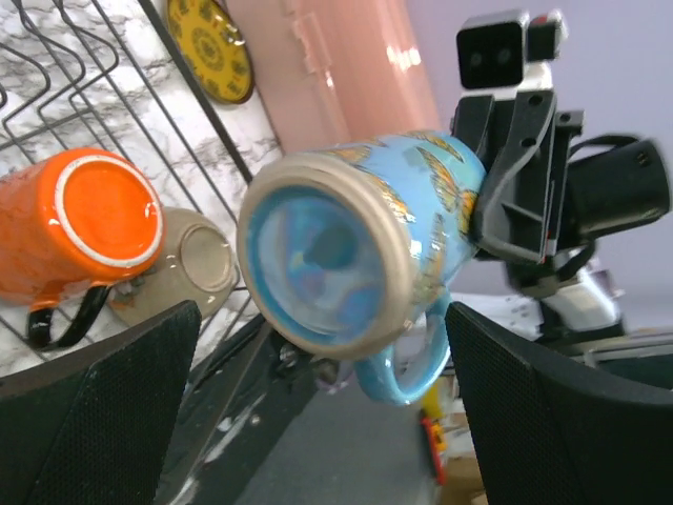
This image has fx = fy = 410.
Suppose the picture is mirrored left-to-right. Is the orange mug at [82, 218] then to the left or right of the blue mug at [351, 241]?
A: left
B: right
B
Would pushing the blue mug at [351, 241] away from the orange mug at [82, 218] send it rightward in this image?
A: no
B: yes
B
